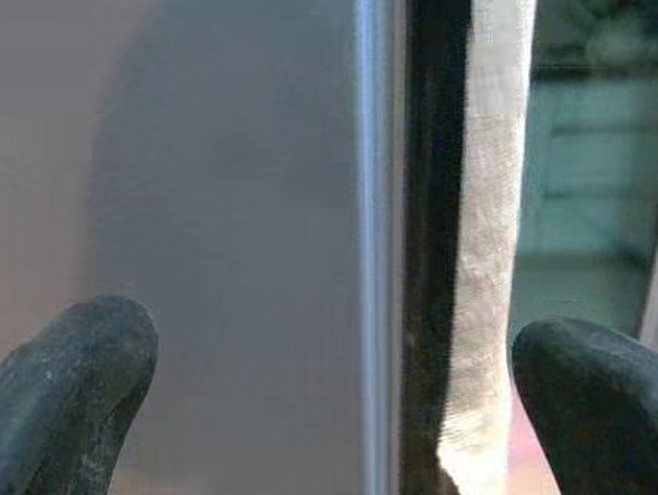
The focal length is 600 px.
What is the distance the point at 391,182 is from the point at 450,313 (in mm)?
44

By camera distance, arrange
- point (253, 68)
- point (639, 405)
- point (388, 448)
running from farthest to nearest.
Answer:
point (388, 448) → point (253, 68) → point (639, 405)

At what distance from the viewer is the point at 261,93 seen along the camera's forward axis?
0.158 meters

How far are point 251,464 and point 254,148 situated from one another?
10.7 centimetres

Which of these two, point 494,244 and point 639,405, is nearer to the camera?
point 639,405

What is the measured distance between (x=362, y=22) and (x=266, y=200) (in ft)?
0.169

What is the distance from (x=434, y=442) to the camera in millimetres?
195

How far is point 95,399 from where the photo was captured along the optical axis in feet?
0.237

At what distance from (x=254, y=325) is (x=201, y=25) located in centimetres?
8.5

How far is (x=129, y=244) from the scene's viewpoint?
6.74 inches

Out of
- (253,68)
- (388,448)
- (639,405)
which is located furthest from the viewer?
(388,448)

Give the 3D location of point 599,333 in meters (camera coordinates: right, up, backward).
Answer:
(0.039, -0.013, -0.090)

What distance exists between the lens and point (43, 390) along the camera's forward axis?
0.064 m

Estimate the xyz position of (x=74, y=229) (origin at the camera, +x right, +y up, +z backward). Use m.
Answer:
(-0.073, 0.005, -0.169)

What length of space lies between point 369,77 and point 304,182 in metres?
0.032

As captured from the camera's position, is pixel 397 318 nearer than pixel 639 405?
No

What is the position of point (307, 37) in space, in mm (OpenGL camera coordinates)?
(-6, 52, -153)

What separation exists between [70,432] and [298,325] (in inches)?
4.65

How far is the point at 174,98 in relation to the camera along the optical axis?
15.7 cm

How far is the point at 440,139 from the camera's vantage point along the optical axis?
16.2cm

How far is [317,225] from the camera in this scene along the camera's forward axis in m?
0.171

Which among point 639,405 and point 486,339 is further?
point 486,339

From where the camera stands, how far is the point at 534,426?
9.7cm
